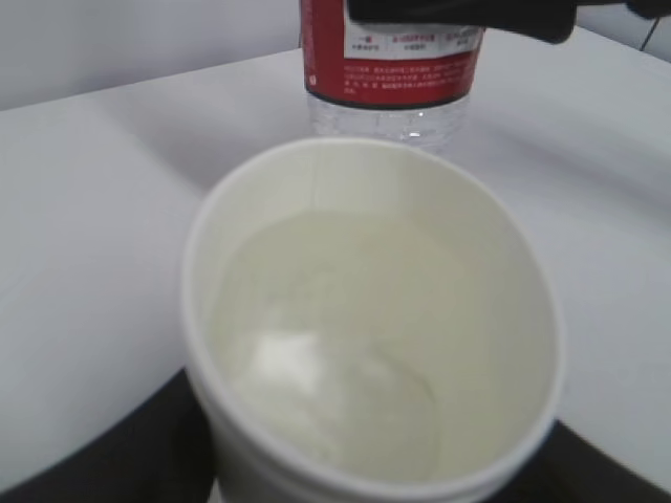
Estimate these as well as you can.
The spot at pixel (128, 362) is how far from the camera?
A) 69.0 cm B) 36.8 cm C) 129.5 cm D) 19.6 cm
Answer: D) 19.6 cm
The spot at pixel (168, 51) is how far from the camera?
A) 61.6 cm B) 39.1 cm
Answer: B) 39.1 cm
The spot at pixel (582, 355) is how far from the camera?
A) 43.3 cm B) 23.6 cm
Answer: B) 23.6 cm
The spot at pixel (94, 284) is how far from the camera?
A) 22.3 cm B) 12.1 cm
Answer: A) 22.3 cm
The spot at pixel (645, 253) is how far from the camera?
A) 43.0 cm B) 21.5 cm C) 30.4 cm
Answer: C) 30.4 cm
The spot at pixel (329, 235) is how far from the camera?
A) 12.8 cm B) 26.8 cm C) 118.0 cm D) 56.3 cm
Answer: A) 12.8 cm
